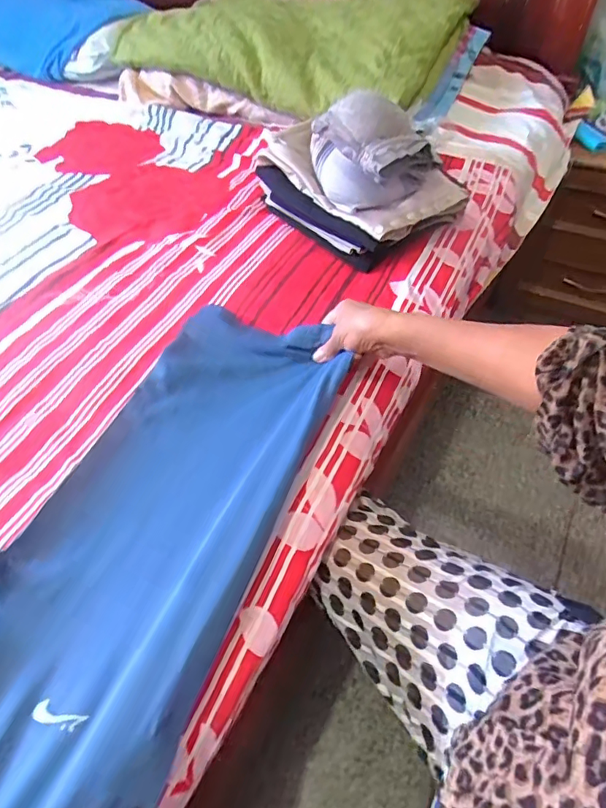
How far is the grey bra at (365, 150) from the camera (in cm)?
72.5
